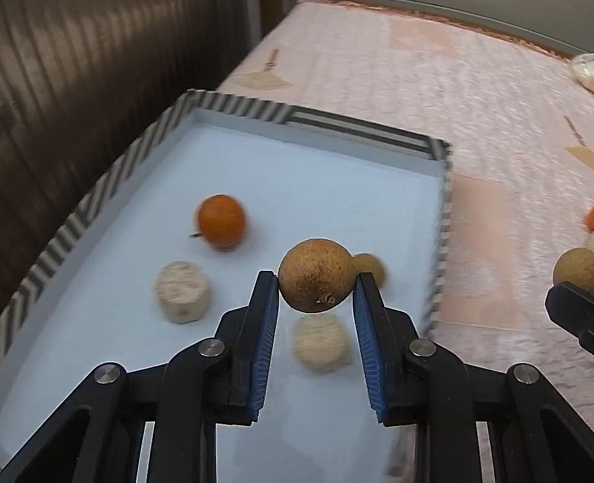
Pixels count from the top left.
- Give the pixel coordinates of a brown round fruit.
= 316,279
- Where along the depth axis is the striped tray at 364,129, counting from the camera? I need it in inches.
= 9.8
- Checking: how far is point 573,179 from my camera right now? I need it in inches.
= 10.4
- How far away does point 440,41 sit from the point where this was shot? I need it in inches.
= 17.1
